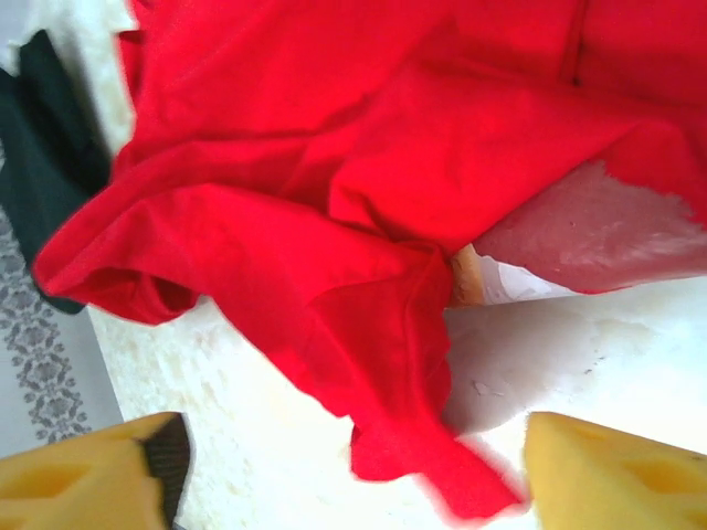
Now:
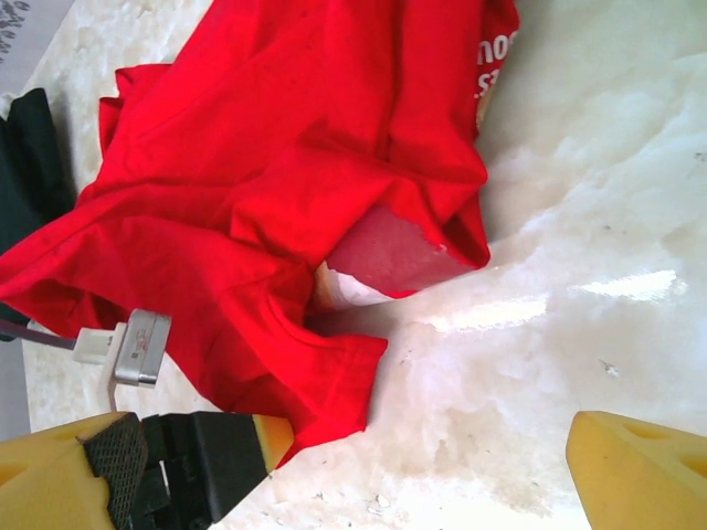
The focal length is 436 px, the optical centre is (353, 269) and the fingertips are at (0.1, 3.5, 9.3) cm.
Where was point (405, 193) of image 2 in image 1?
[652, 145]
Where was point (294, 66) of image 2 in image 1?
out of view
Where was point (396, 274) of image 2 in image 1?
[609, 266]
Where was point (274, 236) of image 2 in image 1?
[393, 214]
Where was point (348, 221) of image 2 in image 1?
[528, 191]
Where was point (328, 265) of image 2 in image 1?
[478, 250]
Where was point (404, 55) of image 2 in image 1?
out of view
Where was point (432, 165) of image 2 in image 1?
[689, 87]
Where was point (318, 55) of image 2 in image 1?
out of view
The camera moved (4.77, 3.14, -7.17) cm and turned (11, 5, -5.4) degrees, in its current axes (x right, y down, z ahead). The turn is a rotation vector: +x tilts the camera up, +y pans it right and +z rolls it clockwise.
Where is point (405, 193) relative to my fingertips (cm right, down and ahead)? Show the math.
Match in image 1: (652, 145)
Lens distortion: small
With the camera's turn undone = (652, 145) rotated by (-11, -5, 5.4) degrees = (597, 260)
Shift in x = 597 − 405 = 192 px
Pixels from centre = 597 − 353 = 244 px
Depth = (focal length × move right − pixels from centre × move ahead) / shift = (436 × 4.77 − 244 × (-7.17)) / 192 = (2079.72 − (-1749.48)) / 192 = 3829.2 / 192 = 19.9 cm
Right of the camera = (x − centre x) × depth / focal length = (405 − 353) × 19.9 / 436 = 2.4 cm
Down from the camera = (y − centre y) × depth / focal length = (193 − 269) × 19.9 / 436 = -3.5 cm
From the fingertips = (right, down, depth) − fingertips = (2.4, -3.5, 19.9) − (0.1, 3.5, 9.3) = (2.3, -7.0, 10.6) cm
Would closing now pinch that exact spot? no
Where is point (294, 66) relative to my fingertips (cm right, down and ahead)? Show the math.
Match in image 1: out of view, so can't triangulate
Depth ≈ 27.4 cm
Right of the camera ≈ -3.8 cm
Down from the camera ≈ -12.9 cm
From the fingertips = (right, down, depth) − fingertips = (-3.8, -12.9, 27.4) − (0.1, 3.5, 9.3) = (-3.9, -16.4, 18.1) cm
Would closing now pinch that exact spot? no
